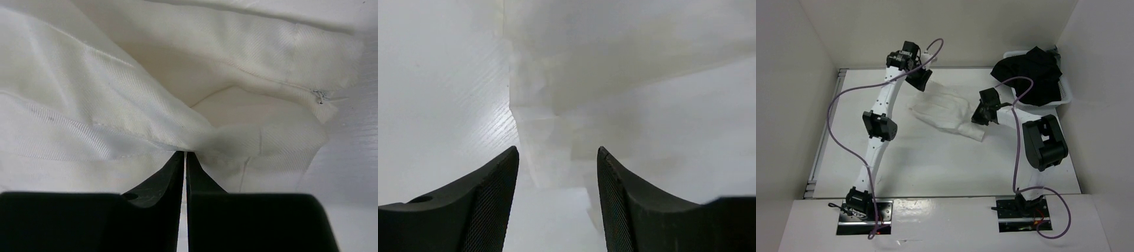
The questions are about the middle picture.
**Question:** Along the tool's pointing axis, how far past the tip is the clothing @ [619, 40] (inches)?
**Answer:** 4.4

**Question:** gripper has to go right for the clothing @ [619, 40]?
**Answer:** Yes.

